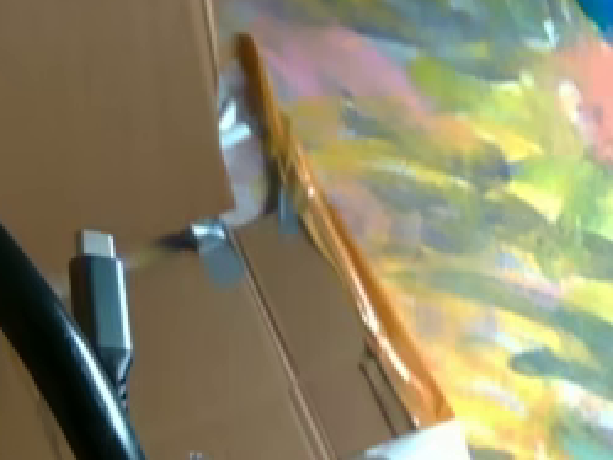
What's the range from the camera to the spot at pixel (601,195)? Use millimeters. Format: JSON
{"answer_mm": 1079}
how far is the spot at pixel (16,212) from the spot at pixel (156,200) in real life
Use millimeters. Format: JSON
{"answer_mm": 168}
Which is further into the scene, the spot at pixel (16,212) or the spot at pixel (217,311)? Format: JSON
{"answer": "spot at pixel (217,311)"}
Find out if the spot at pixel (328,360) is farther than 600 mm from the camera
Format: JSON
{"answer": true}
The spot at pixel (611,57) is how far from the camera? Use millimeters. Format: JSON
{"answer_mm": 1141}
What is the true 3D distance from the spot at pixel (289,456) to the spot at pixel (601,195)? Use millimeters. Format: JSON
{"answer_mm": 514}
